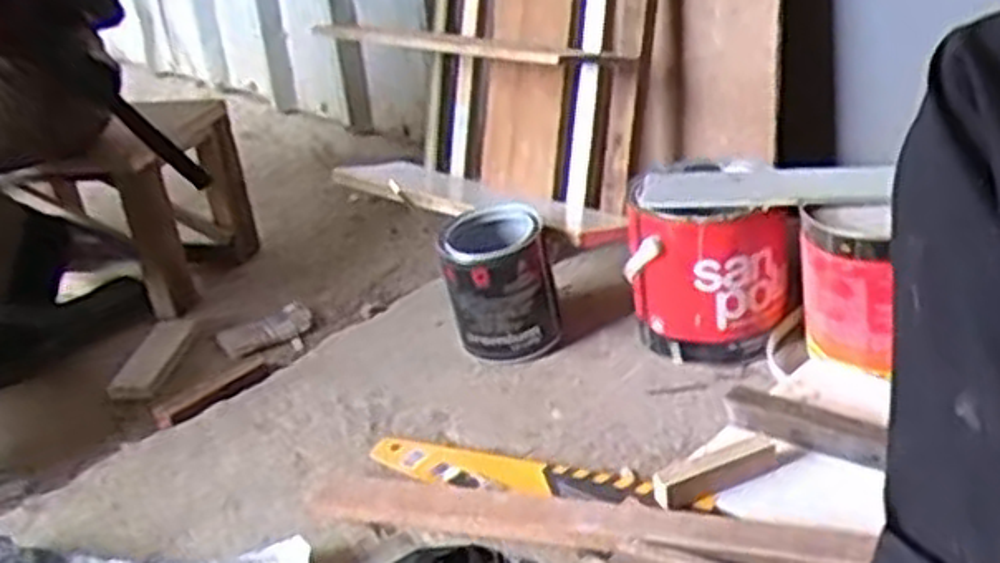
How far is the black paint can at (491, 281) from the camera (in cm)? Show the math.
Opposite edges: (483, 207), (516, 361)
Real span ≈ 16.3 cm
Span in pixels = √((516 - 483)² + (361 - 207)²) = 157 px
Focal length ≈ 1050 px
Depth = focal length × real span / span in pixels = 1050 × 16.3 / 157 = 109.0 cm
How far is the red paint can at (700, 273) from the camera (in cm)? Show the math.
Opposite edges: (710, 161), (710, 362)
Real span ≈ 20.1 cm
Span in pixels = 362 - 161 = 201 px
Depth = focal length × real span / span in pixels = 1050 × 20.1 / 201 = 105.0 cm
